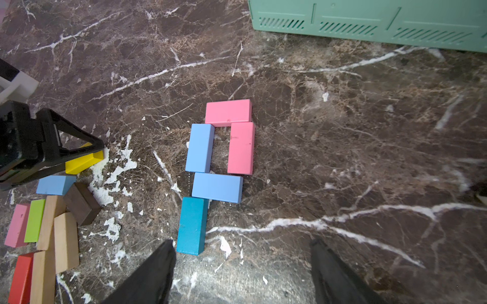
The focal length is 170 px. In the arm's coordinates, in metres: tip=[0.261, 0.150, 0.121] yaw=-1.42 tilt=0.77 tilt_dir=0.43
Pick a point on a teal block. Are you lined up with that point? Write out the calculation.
Teal block: pixel (191, 226)
Spot straight below the gripper: (266, 225)
Error right in the picture ≈ -0.088 m
Error up in the picture ≈ -0.002 m
Picture right, in the arm's axes = (cos(yaw), sin(yaw)) = (cos(-1.42), sin(-1.42)) = (0.150, -0.989)
Picture up, in the arm's axes = (-sin(yaw), cos(yaw)) = (0.989, 0.150)
Move = error right × picture right + error up × picture up = -0.088 × (0.150, -0.989) + (-0.002) × (0.989, 0.150) = (-0.015, 0.087) m
New position = tip + move = (0.261, 0.150) + (-0.015, 0.087) = (0.246, 0.237) m
Distance to move = √((-0.015)² + 0.087²) = 0.088 m
Lined up (within 0.02 m)? 0.088 ≥ 0.02, so no
